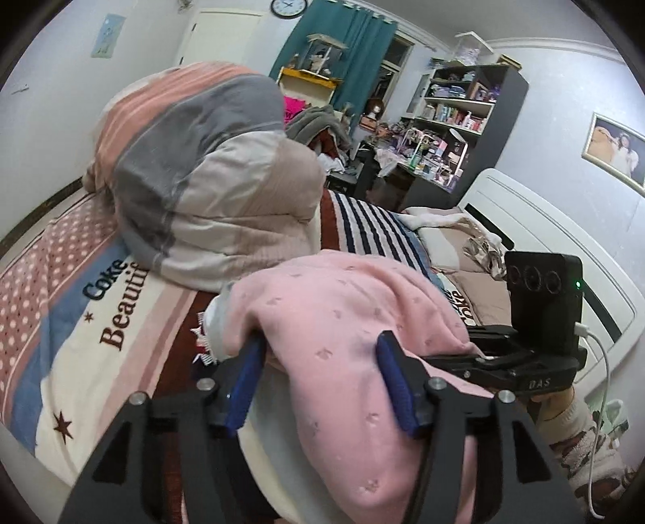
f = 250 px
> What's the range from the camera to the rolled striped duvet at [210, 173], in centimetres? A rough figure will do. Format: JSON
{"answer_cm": 41}
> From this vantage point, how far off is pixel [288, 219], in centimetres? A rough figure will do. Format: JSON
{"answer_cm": 57}
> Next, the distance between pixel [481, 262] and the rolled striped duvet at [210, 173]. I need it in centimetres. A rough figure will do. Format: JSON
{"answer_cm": 116}
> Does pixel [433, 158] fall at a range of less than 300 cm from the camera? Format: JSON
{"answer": true}
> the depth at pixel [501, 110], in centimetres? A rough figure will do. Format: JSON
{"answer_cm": 111}
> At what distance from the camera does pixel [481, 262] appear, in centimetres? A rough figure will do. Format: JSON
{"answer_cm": 101}
